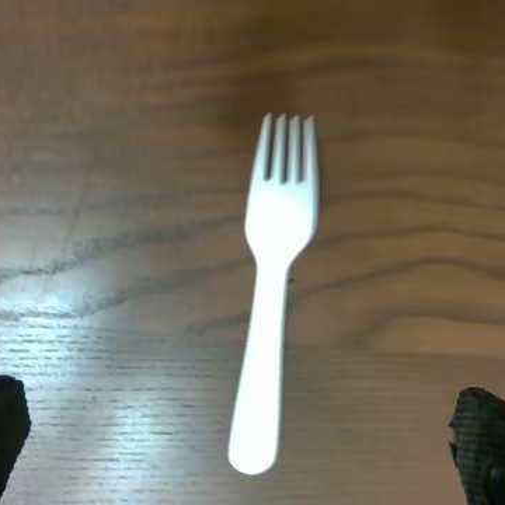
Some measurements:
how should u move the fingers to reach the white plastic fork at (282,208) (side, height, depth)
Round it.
Right by 1 in, up by 1 in and forward by 4 in
